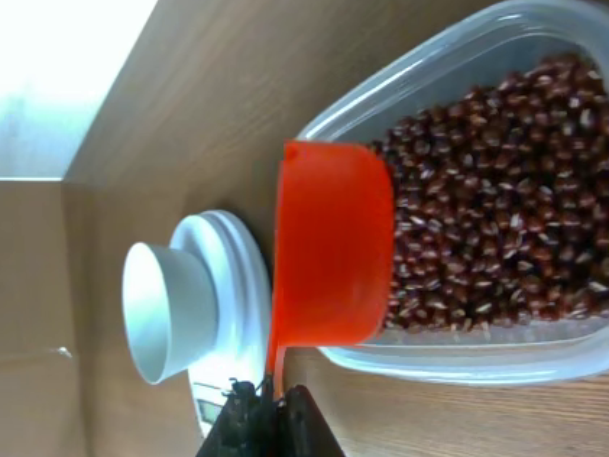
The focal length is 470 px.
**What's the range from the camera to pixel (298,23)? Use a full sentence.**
The estimated depth of pixel (298,23) from the camera is 34.9 cm.

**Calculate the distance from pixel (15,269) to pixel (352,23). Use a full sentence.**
The distance from pixel (15,269) to pixel (352,23) is 103.7 cm.

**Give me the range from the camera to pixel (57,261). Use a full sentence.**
The camera sees pixel (57,261) at a depth of 109.2 cm.

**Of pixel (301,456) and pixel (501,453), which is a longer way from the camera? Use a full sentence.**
Between pixel (501,453) and pixel (301,456), the one that lies farther from the camera is pixel (501,453).

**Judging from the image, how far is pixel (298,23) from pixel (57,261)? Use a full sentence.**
The vector from pixel (298,23) to pixel (57,261) has a length of 97.7 cm.

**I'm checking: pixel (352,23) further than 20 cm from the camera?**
Yes

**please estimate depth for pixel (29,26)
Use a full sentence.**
From the lens, pixel (29,26) is about 57.7 cm away.

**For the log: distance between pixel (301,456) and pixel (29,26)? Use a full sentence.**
As the crow flies, pixel (301,456) to pixel (29,26) is 68.5 cm.

